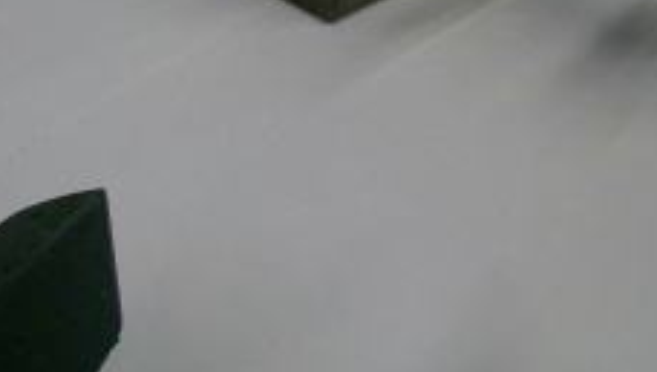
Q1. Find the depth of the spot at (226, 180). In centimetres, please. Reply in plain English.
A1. The range from the camera to the spot at (226, 180) is 22.5 centimetres.

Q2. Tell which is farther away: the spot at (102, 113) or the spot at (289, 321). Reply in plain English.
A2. Of the spot at (102, 113) and the spot at (289, 321), the one farther from the camera is the spot at (102, 113).

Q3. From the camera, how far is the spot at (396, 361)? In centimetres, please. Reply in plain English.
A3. Measured from the camera, the spot at (396, 361) is 18.1 centimetres away.

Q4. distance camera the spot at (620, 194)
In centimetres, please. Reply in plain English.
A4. From the lens, the spot at (620, 194) is about 25.0 centimetres away.

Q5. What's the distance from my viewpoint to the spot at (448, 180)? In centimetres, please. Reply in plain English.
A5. Relative to the camera, the spot at (448, 180) sits at a depth of 24.1 centimetres.

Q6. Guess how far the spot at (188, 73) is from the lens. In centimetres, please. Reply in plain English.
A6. The spot at (188, 73) lies at roughly 27.0 centimetres from the camera.

